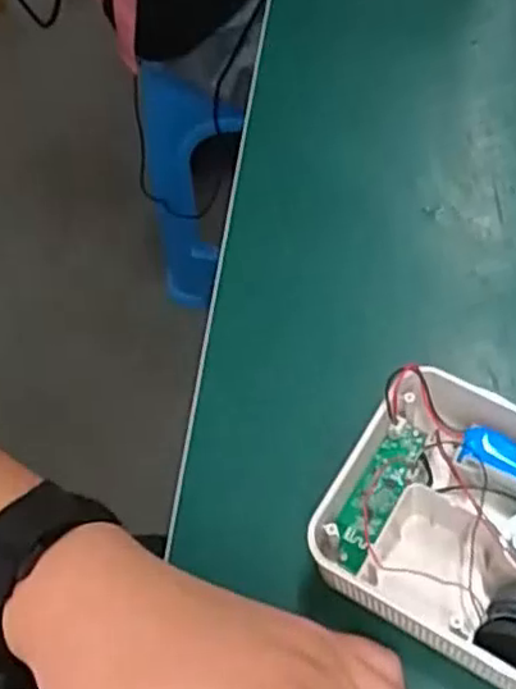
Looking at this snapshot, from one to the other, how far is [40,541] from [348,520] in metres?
0.128

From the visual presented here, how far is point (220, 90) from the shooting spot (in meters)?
0.920

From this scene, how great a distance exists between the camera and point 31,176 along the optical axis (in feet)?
5.479

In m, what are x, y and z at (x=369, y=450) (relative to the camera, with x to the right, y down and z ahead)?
(0.050, 0.046, 0.356)

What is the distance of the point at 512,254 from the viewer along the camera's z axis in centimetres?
42.6

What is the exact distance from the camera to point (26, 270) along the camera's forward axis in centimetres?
185.5

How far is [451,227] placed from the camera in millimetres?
443

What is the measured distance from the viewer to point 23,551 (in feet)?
0.997

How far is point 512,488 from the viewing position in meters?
0.339

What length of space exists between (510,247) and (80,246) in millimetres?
1397

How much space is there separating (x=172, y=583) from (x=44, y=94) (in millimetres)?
1319

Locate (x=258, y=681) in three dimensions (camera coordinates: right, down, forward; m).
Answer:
(0.001, 0.111, 0.272)

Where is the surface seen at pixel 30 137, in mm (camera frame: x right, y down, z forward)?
(-440, -404, 1590)

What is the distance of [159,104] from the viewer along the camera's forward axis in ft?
3.134

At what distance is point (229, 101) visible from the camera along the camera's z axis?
36.77 inches

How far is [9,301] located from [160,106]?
1092mm

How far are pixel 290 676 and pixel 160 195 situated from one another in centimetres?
88.9

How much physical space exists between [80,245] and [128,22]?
0.901m
